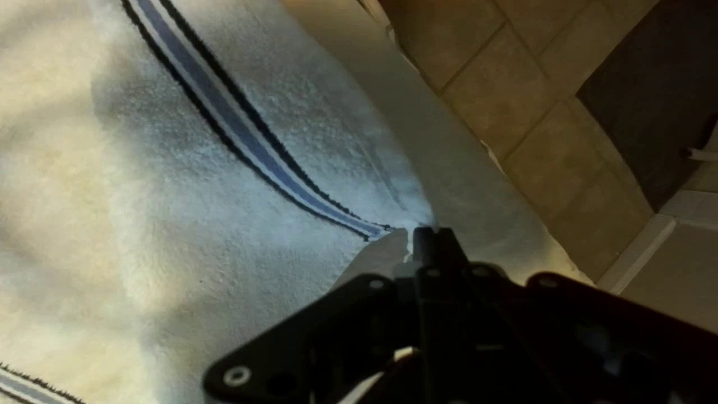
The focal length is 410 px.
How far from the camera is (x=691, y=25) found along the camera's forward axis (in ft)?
4.63

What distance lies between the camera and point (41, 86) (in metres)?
0.19

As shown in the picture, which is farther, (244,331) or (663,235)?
(663,235)

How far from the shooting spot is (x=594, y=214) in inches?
57.96

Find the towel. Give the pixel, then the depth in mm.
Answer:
(185, 230), 215 mm

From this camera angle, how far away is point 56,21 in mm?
185

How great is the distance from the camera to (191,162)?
0.21 meters

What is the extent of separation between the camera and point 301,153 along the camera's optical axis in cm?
21.6

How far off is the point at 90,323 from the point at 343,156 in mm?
157

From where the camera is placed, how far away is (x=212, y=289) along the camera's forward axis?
0.22m

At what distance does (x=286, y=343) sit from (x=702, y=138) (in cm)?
194.7

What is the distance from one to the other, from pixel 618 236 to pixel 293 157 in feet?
5.40

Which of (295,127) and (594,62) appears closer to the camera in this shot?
(295,127)

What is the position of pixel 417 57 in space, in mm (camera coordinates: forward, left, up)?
(1176, -159, 420)

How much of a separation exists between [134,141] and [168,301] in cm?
8.5

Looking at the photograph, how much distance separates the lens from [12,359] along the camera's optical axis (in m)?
0.21

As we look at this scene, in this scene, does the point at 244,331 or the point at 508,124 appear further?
the point at 508,124

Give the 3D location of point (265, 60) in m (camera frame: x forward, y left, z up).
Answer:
(0.205, 0.048, 0.072)
